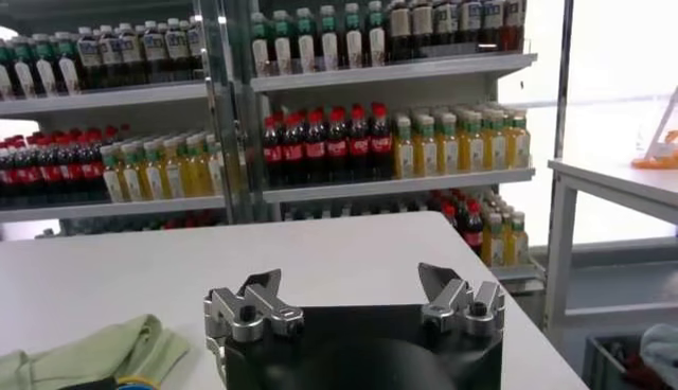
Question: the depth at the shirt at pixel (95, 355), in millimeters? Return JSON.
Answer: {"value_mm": 303}

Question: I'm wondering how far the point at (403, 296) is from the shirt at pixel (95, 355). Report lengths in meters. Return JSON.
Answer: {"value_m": 0.293}

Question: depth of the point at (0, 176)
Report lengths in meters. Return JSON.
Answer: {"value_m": 1.170}

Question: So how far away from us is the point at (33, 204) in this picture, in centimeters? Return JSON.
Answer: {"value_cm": 119.5}

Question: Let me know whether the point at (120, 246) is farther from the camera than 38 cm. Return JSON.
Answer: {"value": true}

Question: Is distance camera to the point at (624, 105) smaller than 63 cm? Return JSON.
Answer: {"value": false}

